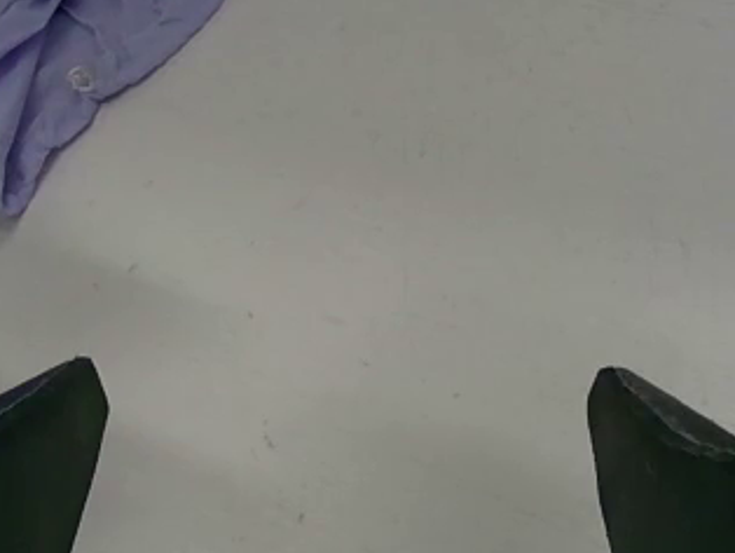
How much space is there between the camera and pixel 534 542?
1.003 ft

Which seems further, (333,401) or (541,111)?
(541,111)

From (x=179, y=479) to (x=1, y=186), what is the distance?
0.173 metres

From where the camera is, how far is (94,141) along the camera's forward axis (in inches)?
18.08

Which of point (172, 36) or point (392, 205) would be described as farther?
point (172, 36)

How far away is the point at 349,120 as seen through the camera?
41.2 centimetres

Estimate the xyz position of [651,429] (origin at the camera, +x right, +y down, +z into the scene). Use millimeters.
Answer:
(38, 20, 121)

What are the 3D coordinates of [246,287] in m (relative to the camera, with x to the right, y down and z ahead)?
(-0.051, 0.005, 0.389)

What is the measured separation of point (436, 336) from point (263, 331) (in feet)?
0.242

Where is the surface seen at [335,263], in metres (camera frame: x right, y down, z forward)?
(-0.013, -0.005, 0.381)

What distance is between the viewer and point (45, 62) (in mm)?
481

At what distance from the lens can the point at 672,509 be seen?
11.2 centimetres

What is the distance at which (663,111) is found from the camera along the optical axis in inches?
14.35

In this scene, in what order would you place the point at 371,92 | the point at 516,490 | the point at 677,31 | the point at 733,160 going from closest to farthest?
1. the point at 516,490
2. the point at 733,160
3. the point at 677,31
4. the point at 371,92

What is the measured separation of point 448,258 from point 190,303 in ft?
0.372

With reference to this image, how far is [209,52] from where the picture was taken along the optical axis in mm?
461

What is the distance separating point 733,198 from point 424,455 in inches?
5.87

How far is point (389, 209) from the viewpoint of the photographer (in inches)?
15.13

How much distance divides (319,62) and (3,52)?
0.524ft

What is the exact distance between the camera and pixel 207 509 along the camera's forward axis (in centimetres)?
34.9

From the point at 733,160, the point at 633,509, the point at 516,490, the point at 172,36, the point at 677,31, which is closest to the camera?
the point at 633,509

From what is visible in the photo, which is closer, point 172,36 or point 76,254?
point 76,254

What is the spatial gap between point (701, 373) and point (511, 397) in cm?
6.6
